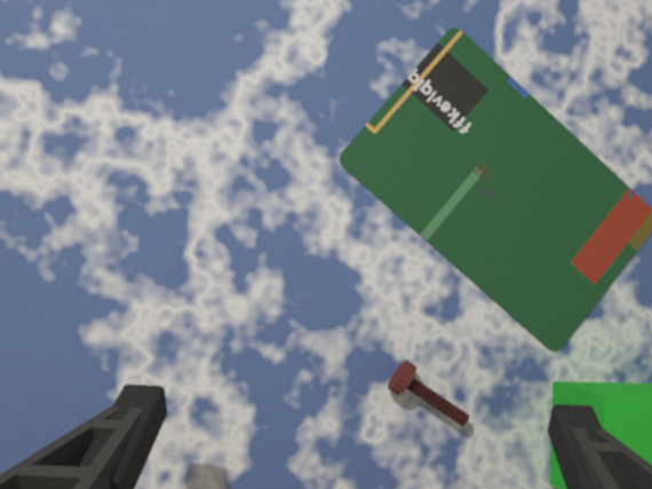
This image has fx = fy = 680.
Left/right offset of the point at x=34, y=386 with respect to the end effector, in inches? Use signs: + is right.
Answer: -3
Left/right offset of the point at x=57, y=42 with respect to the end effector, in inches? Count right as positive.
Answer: -3
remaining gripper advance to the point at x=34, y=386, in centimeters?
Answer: 2
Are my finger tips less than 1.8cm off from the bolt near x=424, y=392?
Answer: Nope.
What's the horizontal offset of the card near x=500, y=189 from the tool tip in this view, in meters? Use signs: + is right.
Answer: +0.04
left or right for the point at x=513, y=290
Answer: right
